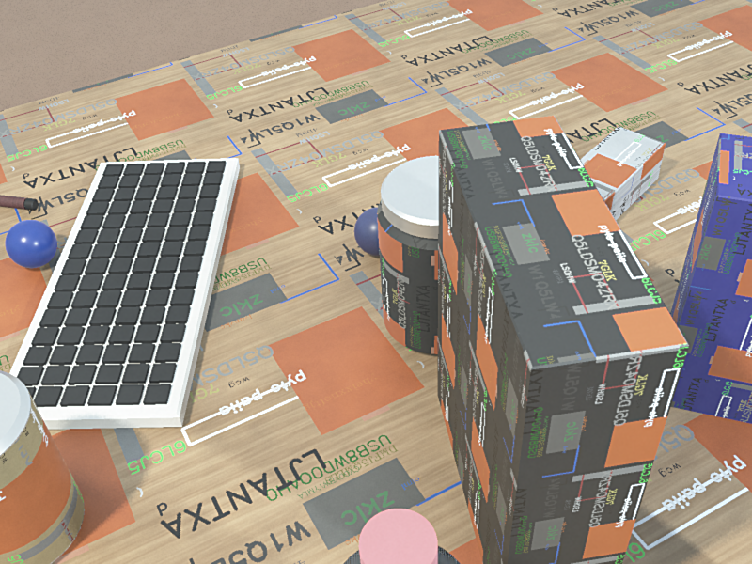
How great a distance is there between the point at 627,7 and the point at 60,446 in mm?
800

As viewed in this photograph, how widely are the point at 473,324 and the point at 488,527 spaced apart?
0.387 ft

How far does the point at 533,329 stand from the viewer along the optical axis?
0.325m

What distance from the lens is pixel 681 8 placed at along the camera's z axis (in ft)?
3.228

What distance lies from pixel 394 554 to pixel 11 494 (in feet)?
0.790

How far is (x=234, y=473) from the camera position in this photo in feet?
1.769

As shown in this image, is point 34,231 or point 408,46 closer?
point 34,231

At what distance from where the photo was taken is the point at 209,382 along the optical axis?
1.958 ft

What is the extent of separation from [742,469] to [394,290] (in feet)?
0.817

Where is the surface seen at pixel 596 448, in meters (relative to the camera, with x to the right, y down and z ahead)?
(0.093, 0.071, 0.354)

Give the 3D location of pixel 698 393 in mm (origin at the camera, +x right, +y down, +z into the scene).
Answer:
(210, 73, 544)

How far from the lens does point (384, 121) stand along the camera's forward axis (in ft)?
2.742

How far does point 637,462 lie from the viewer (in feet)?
1.199

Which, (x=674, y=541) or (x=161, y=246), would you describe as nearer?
(x=674, y=541)

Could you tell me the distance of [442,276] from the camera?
48.6cm

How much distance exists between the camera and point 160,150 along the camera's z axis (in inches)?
32.14

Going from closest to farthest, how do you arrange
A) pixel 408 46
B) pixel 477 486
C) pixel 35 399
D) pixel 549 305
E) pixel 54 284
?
pixel 549 305 → pixel 477 486 → pixel 35 399 → pixel 54 284 → pixel 408 46
